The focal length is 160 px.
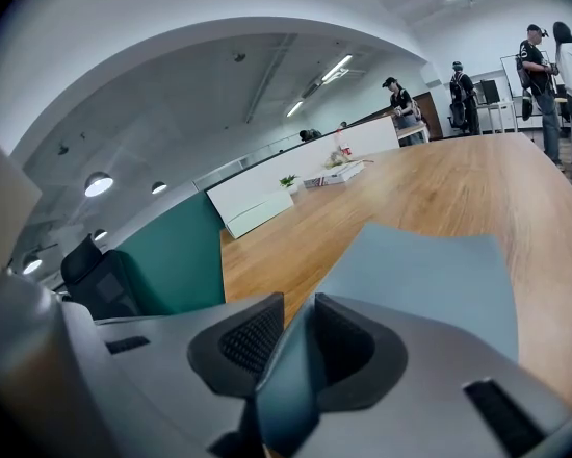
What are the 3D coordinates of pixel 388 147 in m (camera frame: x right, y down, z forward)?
(0.936, -0.745, 1.161)

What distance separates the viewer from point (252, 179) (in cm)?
78.8

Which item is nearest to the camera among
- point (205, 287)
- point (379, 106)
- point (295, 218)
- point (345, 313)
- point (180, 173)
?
point (345, 313)

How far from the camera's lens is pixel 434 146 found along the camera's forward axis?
1.406 ft

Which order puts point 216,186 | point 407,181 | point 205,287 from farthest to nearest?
point 205,287
point 216,186
point 407,181

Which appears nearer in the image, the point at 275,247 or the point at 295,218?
the point at 275,247

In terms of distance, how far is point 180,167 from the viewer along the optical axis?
4.288m

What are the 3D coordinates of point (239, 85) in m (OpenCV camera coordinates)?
(-1.201, -3.428, 2.913)

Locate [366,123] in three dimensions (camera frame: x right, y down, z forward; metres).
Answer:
(0.647, -0.857, 1.022)

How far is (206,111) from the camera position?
11.057 feet

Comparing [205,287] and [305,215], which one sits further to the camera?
[205,287]

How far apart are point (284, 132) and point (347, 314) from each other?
253.93 inches

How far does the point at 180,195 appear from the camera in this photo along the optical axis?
458.6 cm

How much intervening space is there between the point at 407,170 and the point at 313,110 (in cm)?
649.3

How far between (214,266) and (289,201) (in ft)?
2.036

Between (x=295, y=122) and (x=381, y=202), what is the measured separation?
7451 mm

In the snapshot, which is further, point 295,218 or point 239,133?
point 239,133

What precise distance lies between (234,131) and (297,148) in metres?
5.185

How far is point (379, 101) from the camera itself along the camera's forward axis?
3.165 metres

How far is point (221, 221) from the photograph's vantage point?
0.853 m

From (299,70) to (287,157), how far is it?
427.7 centimetres

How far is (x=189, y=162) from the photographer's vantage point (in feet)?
14.391

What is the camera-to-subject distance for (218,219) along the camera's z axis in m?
0.848
